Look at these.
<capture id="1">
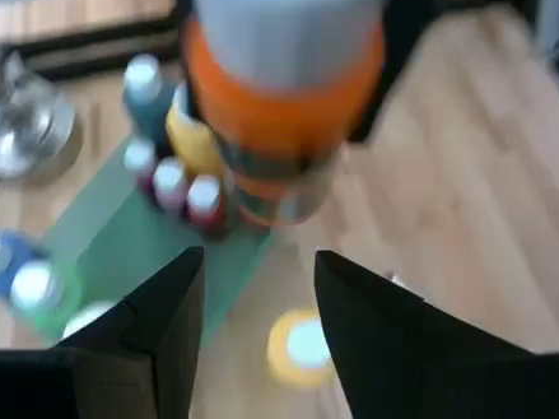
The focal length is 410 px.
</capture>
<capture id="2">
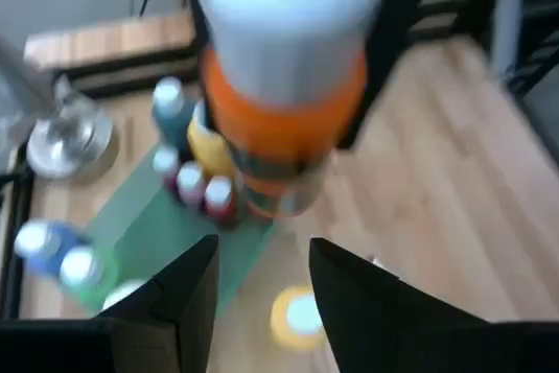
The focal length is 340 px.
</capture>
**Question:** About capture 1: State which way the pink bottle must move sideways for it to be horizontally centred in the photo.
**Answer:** right

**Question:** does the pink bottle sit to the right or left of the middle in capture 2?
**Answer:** left

